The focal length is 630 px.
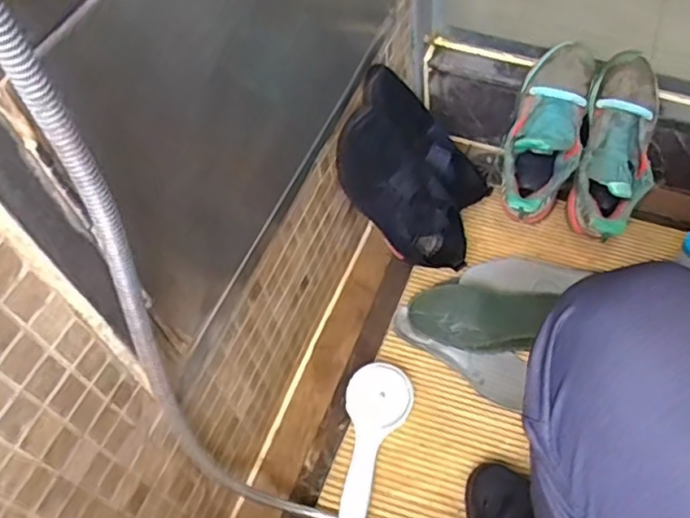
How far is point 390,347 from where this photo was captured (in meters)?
0.89

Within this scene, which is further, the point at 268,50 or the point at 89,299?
the point at 268,50

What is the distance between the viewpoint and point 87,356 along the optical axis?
0.48 metres

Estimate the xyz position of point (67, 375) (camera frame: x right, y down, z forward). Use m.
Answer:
(-0.176, 0.077, 0.462)

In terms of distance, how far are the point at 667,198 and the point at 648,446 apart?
2.715ft

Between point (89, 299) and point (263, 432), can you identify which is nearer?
point (89, 299)

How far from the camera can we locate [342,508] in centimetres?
74.6

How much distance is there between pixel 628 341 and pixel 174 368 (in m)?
0.39

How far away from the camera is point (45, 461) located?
18.37 inches

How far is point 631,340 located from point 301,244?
0.51 m

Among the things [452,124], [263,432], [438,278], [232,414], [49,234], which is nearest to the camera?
[49,234]

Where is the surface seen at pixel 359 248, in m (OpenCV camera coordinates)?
(0.029, -0.017, 0.992)

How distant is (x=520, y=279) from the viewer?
0.88 meters

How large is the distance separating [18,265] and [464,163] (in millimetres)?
666

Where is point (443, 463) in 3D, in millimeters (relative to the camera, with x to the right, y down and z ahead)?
(129, 261, 788)

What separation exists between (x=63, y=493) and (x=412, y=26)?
0.78 metres

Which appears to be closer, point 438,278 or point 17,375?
point 17,375

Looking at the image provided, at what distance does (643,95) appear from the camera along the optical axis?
859 millimetres

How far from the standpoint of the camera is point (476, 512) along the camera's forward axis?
70.9cm

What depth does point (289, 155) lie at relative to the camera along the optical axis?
2.345ft

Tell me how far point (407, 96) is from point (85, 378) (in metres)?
0.59

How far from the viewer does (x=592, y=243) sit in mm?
940

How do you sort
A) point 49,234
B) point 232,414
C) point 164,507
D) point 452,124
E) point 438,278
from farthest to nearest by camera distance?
point 452,124 > point 438,278 > point 232,414 > point 164,507 > point 49,234
